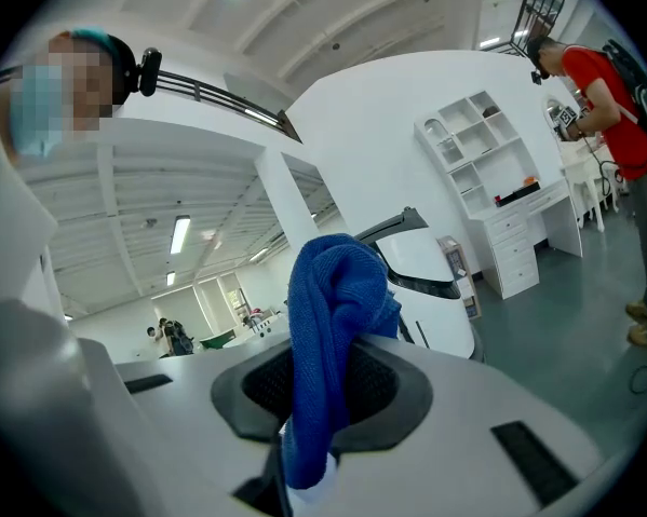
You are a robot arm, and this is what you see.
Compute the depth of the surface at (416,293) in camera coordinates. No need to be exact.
around 0.7 m
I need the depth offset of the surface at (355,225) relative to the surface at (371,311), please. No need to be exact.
around 2.1 m
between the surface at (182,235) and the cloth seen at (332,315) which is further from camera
the surface at (182,235)
